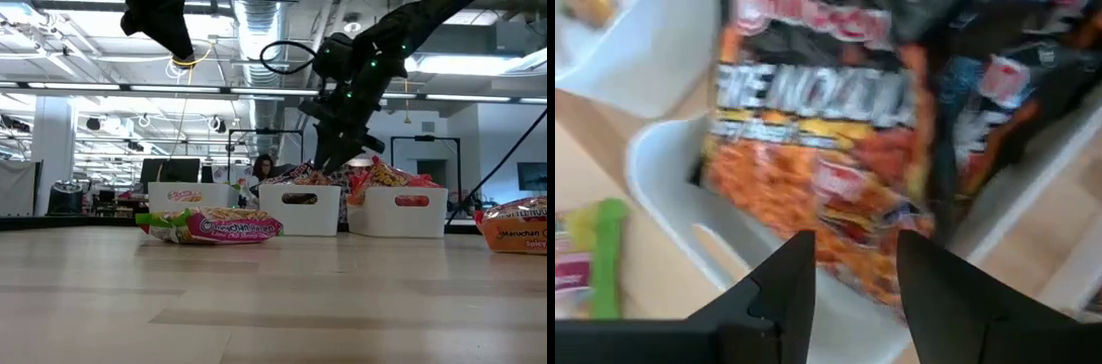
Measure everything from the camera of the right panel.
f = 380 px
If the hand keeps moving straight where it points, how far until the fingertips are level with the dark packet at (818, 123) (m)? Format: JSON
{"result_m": 0.038}

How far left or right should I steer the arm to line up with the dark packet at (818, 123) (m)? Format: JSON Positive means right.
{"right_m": -0.013}

